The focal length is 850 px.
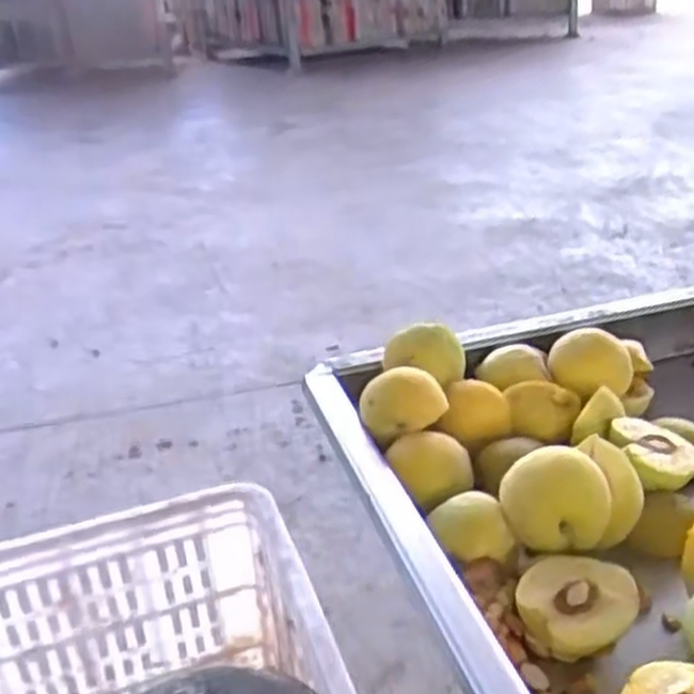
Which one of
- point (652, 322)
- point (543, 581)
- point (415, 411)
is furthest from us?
point (652, 322)

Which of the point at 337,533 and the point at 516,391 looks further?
the point at 337,533

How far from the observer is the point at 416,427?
564 millimetres

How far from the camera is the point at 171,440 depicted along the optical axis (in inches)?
56.55

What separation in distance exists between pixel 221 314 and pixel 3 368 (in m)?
0.44

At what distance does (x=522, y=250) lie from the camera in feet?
6.86

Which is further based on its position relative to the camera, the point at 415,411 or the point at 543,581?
the point at 415,411

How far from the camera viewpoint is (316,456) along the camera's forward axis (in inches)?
53.41

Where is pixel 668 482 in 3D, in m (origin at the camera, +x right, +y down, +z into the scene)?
(0.206, 0.087, 0.544)

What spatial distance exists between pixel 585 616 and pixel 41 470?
1072 millimetres

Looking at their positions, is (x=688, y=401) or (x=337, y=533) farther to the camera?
(x=337, y=533)

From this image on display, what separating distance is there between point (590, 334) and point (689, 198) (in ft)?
6.60

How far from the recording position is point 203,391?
157.6 centimetres

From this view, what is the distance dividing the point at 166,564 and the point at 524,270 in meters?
1.42

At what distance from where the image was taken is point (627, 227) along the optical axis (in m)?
2.20

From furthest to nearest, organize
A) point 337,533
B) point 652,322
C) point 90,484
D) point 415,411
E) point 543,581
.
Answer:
point 90,484 > point 337,533 > point 652,322 > point 415,411 > point 543,581

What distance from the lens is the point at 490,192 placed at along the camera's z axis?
2.52m

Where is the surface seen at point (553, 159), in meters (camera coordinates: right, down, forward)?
(0.640, -0.581, 2.605)

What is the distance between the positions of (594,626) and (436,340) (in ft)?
0.79

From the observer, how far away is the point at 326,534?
3.852 feet

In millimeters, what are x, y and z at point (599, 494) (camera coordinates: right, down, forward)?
(143, 84, 481)

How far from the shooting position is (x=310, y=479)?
1.27m

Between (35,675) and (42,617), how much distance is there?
0.07 m
